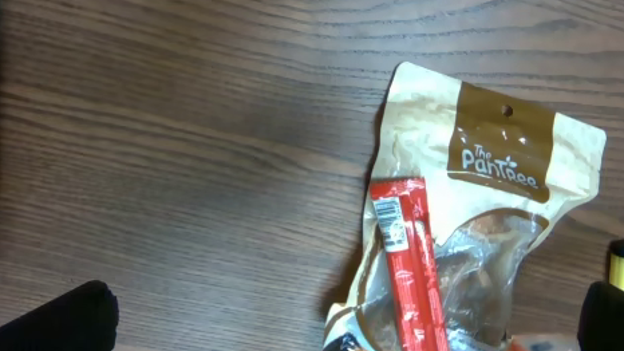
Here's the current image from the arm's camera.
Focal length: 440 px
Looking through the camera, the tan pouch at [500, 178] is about 10.2 in away.
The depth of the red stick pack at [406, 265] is 10.4 in.
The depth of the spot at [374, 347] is 11.5 in.
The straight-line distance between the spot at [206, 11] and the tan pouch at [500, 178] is 7.9 in.
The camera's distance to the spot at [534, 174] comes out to 10.4 in.
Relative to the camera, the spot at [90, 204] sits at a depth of 11.1 in.
